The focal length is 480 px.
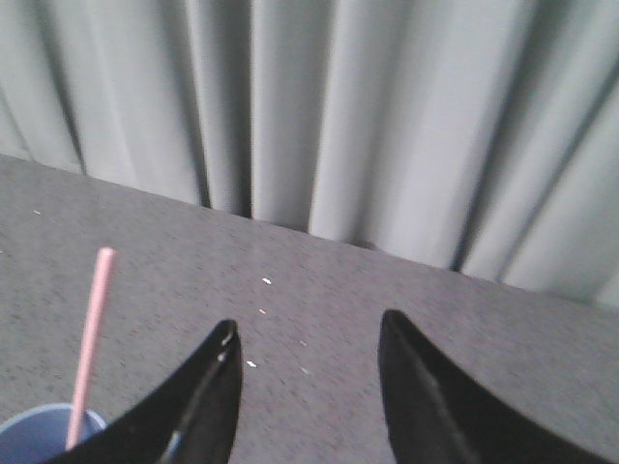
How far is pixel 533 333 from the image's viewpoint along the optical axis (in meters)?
0.499

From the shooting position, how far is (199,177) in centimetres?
65.8

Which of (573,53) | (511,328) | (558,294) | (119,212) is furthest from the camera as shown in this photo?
(119,212)

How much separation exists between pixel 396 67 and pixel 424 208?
0.159 m

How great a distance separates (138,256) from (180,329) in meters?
0.131

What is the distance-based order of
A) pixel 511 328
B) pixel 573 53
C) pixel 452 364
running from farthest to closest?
1. pixel 511 328
2. pixel 573 53
3. pixel 452 364

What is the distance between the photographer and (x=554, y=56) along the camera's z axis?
0.425m

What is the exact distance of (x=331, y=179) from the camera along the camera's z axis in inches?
22.23

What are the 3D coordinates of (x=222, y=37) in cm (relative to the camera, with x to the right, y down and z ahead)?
(-9.2, -20.2, 52.7)

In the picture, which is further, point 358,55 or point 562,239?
point 562,239

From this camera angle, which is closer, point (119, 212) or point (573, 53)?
point (573, 53)

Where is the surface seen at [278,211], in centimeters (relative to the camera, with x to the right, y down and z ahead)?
(-3.9, -1.3, 64.8)

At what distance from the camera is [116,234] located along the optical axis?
1.986 feet

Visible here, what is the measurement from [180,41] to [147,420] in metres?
0.551

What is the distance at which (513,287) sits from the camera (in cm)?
55.3

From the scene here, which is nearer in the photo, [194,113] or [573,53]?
[573,53]

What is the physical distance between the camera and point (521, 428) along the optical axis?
67 mm

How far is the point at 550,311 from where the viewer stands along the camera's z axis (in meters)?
0.526

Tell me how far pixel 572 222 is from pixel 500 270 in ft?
0.332

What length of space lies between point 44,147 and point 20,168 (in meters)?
0.058

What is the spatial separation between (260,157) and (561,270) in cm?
37.3

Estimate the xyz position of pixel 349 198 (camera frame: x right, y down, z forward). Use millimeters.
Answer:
(53, -27, 584)

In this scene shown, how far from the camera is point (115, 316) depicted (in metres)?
0.497
